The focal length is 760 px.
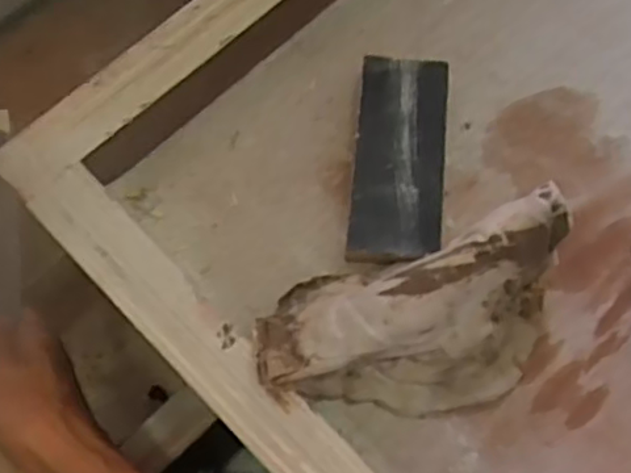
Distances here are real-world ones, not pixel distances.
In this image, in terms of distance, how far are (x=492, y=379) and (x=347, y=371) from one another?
7.8 cm

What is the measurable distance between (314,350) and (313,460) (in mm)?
51

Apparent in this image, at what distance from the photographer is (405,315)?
0.366 m

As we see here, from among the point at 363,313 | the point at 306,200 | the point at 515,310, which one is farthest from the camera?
the point at 306,200

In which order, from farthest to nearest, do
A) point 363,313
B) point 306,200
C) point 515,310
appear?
point 306,200 > point 515,310 > point 363,313

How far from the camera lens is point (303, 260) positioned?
0.434m

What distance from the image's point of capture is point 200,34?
1.426ft

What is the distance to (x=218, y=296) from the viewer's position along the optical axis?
0.428m

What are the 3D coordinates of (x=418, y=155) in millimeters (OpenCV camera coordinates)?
(59, -46, 433)

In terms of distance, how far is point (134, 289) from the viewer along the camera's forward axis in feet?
1.272

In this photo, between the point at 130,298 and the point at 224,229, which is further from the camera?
the point at 224,229

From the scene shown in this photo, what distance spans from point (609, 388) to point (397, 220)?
5.78 inches

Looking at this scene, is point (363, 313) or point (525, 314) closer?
point (363, 313)

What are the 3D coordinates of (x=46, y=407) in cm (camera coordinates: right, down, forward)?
(-14.2, 9.1, 41.0)

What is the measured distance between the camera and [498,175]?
451 millimetres

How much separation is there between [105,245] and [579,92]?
0.980ft

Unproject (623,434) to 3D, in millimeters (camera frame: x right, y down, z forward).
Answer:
(164, 105, 396)

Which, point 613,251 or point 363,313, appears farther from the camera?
point 613,251

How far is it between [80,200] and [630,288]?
1.006 feet

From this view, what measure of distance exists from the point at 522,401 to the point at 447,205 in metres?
0.119

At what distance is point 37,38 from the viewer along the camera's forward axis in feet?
2.963

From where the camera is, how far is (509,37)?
0.489 m

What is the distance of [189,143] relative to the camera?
463mm
